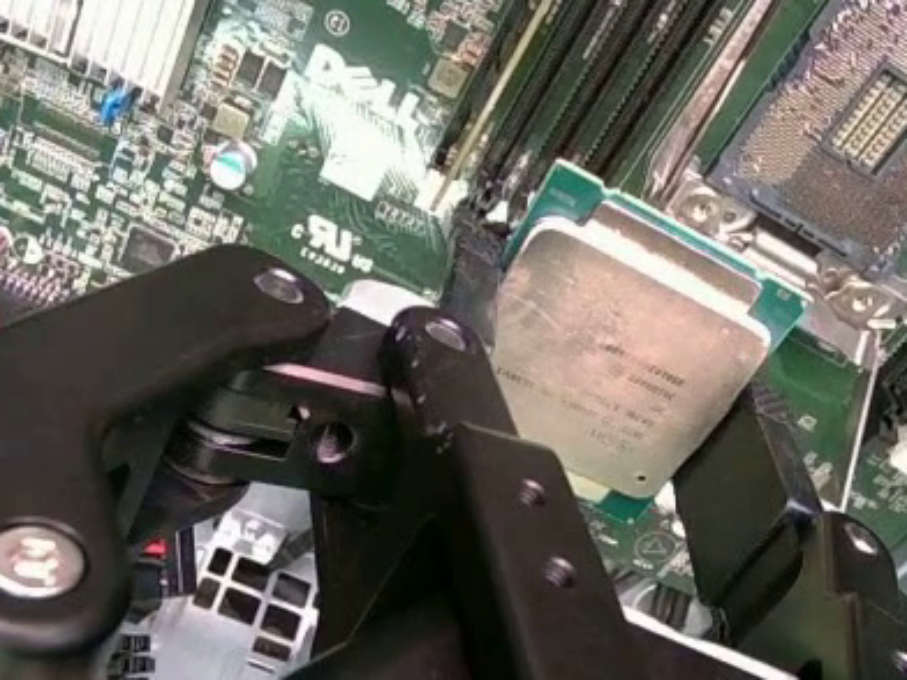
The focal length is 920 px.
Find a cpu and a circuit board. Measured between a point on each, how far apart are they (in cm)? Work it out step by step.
Cpu: at (628, 343), depth: about 14.7 cm
Circuit board: at (387, 151), depth: about 20.6 cm
Difference across the image: about 6.7 cm
Depth difference = 20.6 - 14.7 = 5.9 cm
Straight-line distance = sqrt(difference across the image^2 + depth difference^2) = sqrt(6.7^2 + 5.9^2) = 8.9 cm
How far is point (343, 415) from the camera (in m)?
0.11
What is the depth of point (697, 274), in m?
0.15
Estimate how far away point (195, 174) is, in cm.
21.0
